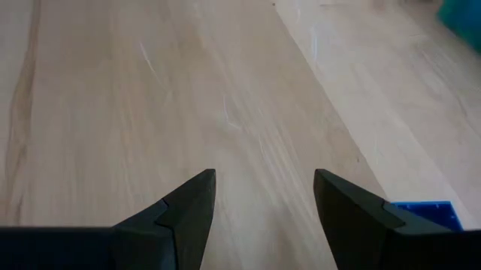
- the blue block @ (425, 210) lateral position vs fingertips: Right by 3.1 inches
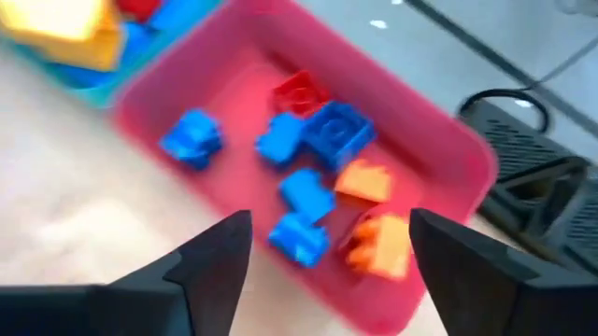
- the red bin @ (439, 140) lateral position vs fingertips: Right by 3.0 inches
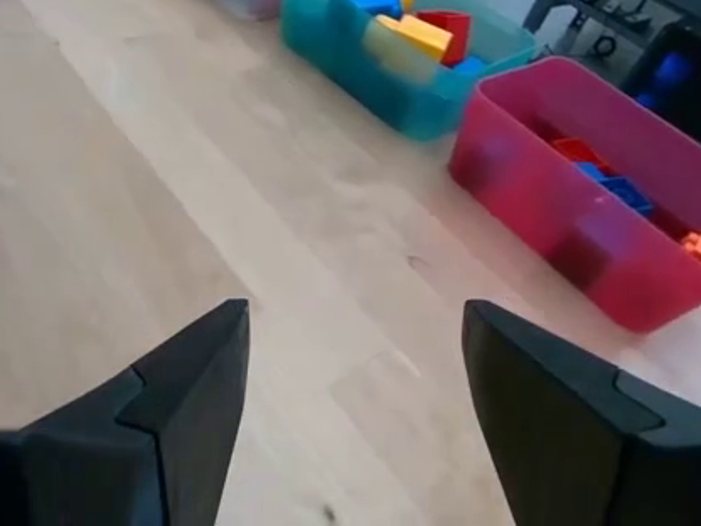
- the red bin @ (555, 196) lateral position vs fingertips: Right by 5.4 inches
